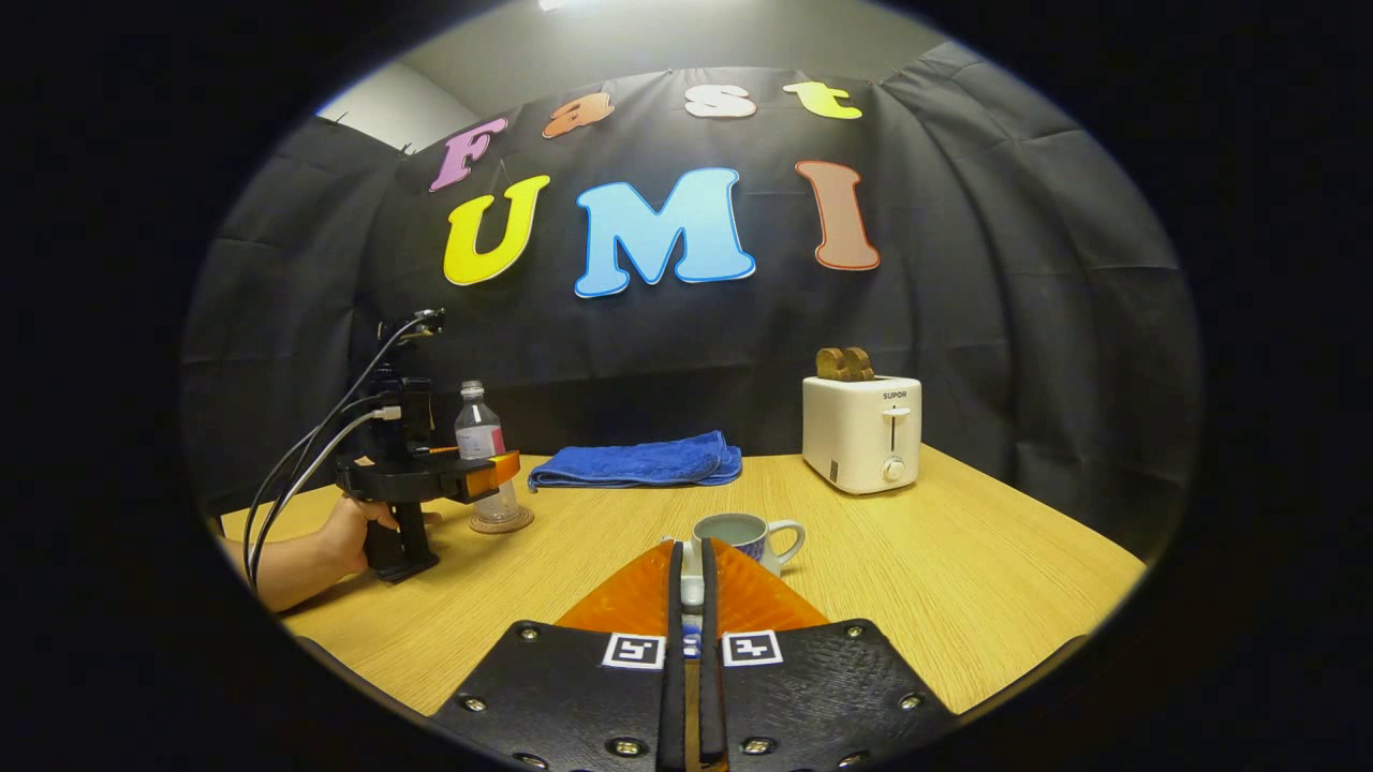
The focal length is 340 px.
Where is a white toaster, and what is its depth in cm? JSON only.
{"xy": [861, 432], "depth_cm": 38.0}
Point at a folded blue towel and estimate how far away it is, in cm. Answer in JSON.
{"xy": [638, 464], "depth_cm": 53.5}
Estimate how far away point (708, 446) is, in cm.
58.9
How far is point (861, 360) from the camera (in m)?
0.446
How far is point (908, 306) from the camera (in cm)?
57.4
